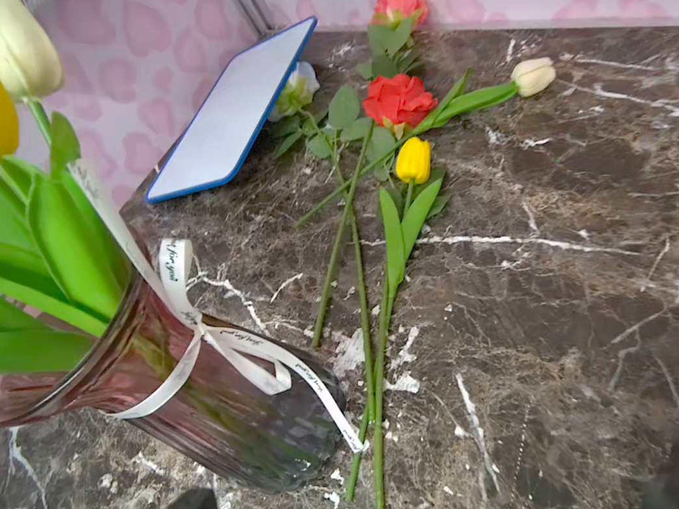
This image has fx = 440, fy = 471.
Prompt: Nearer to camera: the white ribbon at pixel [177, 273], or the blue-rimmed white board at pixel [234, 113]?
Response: the white ribbon

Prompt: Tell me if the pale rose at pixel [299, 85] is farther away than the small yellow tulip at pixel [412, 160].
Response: yes

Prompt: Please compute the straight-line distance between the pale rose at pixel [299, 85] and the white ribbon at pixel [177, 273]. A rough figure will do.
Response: ~0.47 m

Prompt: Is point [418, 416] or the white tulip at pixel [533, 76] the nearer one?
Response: point [418, 416]

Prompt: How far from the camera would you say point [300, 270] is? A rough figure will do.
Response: ~0.48 m

